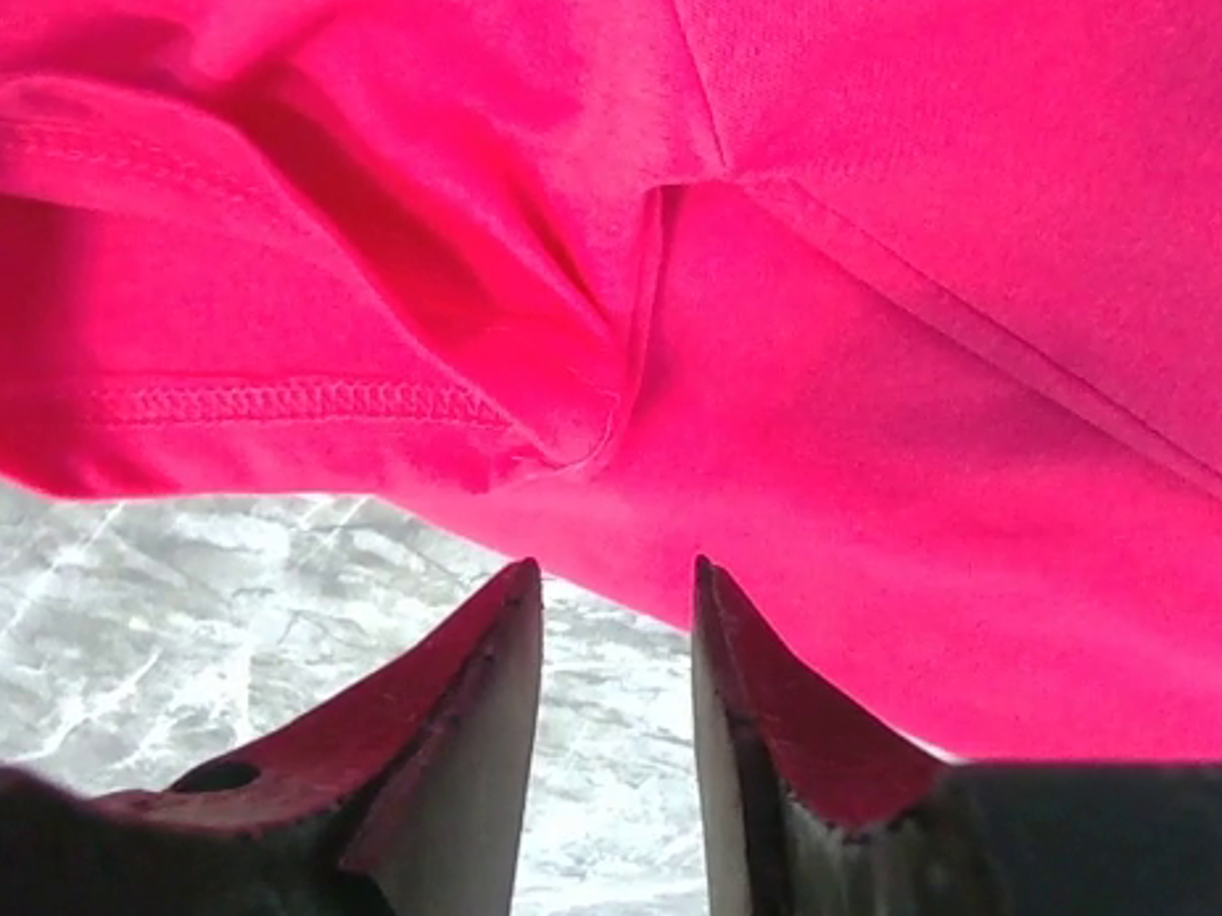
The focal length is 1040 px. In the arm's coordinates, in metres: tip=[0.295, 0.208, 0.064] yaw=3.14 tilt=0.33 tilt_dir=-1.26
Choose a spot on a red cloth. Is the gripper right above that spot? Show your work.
Red cloth: at (940, 225)
Going straight down, the gripper lands at: (646, 434)
Error right in the image ≈ 0.047 m
Error up in the image ≈ 0.038 m
Image right, in the arm's axes = (cos(yaw), sin(yaw)) = (cos(3.14), sin(3.14)) = (-1.000, 0.002)
Image up, in the arm's axes = (-sin(yaw), cos(yaw)) = (-0.002, -1.000)
Move = error right × image right + error up × image up = 0.047 × (-1.000, 0.002) + 0.038 × (-0.002, -1.000) = (-0.047, -0.038) m
Goal = tip + move = (0.295, 0.208) + (-0.047, -0.038) = (0.248, 0.170) m
Distance to move = √((-0.047)² + (-0.038)²) = 0.060 m
Lined up (within 0.02 m)? 0.060 ≥ 0.02, so no
